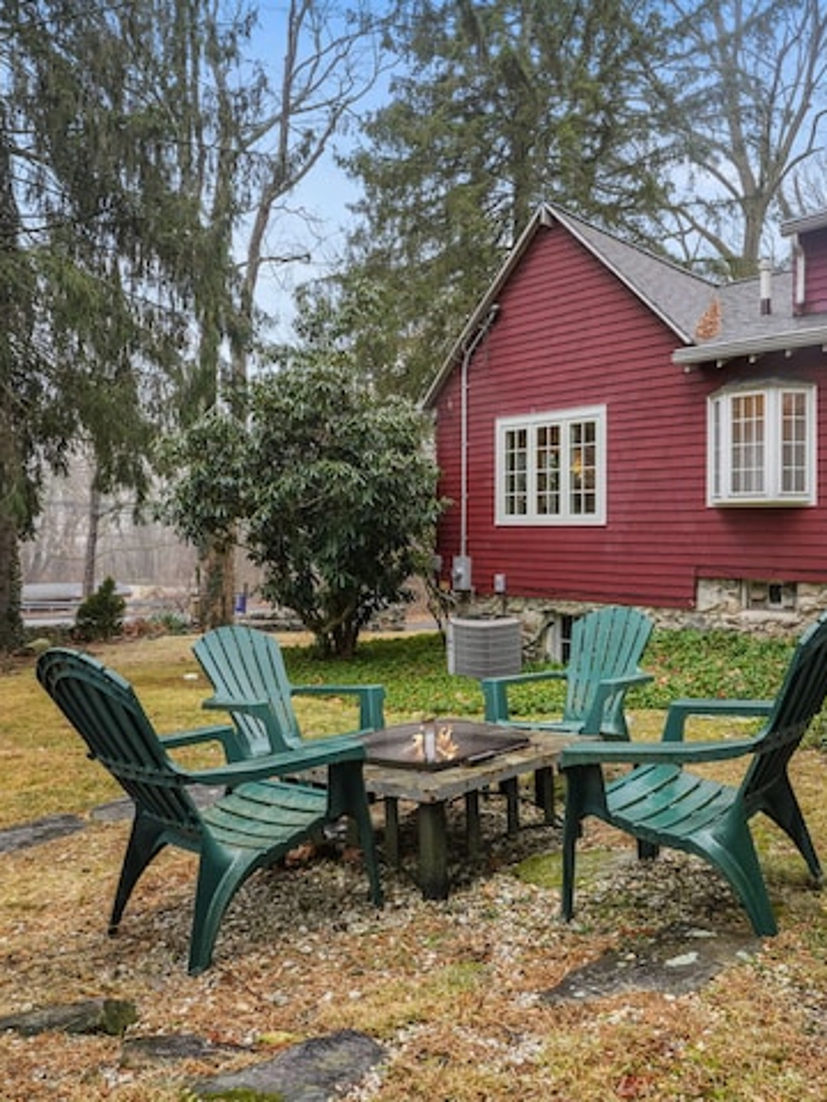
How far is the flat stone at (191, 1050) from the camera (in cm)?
195.4
